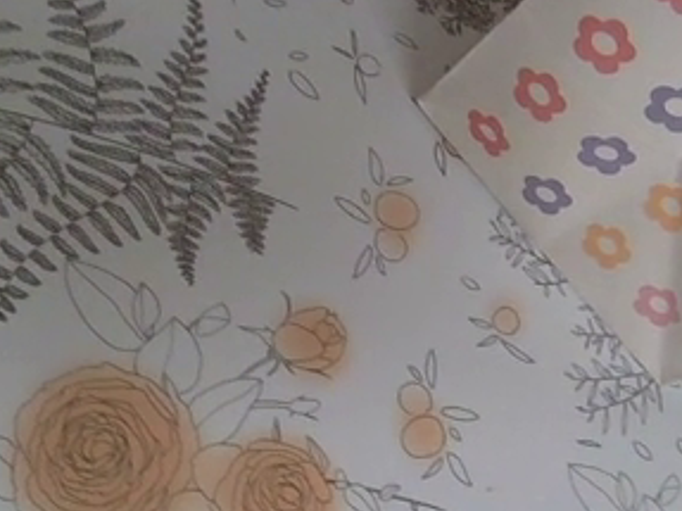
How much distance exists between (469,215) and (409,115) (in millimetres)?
32

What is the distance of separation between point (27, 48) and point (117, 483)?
4.12 inches

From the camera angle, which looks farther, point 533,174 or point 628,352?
point 628,352

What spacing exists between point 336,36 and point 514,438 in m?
0.120

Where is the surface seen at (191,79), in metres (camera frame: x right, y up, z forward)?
(-0.037, 0.044, 0.244)

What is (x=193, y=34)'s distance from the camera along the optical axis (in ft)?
0.812

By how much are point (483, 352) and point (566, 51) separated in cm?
8.3

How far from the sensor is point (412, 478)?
0.769 feet

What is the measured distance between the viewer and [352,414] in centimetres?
23.3

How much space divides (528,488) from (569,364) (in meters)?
0.038

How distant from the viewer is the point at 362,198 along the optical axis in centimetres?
25.2

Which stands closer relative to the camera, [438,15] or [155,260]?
[155,260]

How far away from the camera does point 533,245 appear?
268mm

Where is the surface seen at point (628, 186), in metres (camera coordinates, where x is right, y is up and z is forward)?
(0.074, 0.017, 0.236)

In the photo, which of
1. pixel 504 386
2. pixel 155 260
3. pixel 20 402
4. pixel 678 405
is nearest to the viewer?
pixel 20 402

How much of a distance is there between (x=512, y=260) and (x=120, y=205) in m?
0.109

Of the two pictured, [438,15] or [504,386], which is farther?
[438,15]

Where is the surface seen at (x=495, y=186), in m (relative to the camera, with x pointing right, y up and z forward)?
(0.043, 0.019, 0.261)

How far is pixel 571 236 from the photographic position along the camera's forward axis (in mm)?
258

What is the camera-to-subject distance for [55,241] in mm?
220

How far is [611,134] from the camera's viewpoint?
224 millimetres

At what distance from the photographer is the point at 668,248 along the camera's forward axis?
24.1cm

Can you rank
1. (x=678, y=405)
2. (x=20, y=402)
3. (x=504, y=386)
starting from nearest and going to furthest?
(x=20, y=402), (x=504, y=386), (x=678, y=405)
